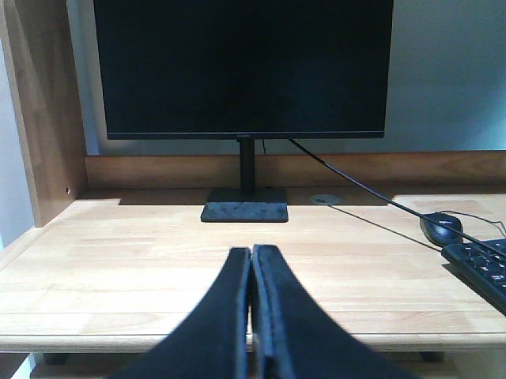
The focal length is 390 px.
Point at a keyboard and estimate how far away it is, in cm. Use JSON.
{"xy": [481, 268], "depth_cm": 55.0}
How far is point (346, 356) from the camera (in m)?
0.064
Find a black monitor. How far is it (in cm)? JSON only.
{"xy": [244, 66], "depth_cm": 73.7}
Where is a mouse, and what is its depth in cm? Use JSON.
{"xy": [440, 227], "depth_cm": 69.1}
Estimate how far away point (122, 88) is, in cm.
73.8
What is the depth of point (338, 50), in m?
0.731
